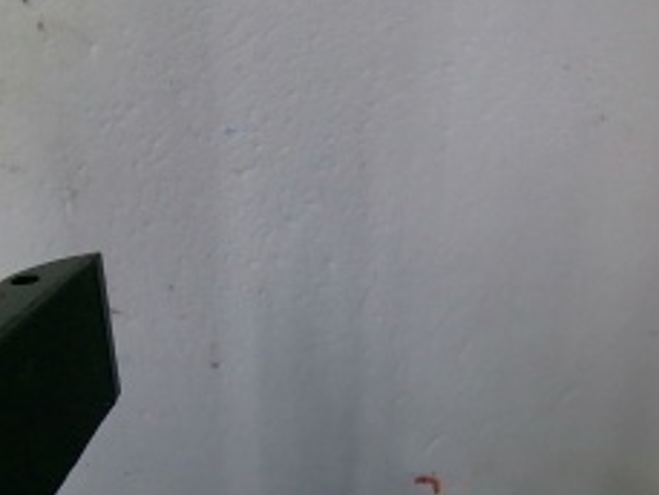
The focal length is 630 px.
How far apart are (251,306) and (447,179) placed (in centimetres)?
7.9

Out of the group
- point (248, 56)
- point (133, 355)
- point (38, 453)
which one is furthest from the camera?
point (133, 355)

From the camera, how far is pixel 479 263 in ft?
0.700

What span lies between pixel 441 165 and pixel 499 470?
0.120m

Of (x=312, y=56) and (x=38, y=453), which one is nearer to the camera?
(x=38, y=453)

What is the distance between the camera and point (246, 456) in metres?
0.232

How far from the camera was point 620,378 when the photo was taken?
8.92 inches

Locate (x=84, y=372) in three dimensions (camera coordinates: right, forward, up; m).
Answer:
(-0.034, 0.088, -0.017)

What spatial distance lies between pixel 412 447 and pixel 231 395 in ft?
0.231

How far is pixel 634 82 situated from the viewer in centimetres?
19.8

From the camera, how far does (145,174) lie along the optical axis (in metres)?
0.203

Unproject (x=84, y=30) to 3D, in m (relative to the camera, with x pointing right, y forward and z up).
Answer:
(-0.073, 0.192, 0.065)

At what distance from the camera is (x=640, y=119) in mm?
201

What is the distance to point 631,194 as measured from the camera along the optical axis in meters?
0.208

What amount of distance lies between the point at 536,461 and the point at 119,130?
7.54 inches

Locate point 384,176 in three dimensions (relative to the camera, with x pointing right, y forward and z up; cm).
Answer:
(1.8, 20.5, 2.3)

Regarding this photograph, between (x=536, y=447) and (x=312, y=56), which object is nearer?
(x=312, y=56)

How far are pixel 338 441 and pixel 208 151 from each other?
0.115 metres

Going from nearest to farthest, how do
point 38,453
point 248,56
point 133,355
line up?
point 38,453, point 248,56, point 133,355

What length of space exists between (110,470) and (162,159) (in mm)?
118

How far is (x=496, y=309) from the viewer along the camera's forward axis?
21.8cm

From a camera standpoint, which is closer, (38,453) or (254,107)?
(38,453)

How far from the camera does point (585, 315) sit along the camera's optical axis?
0.219 metres
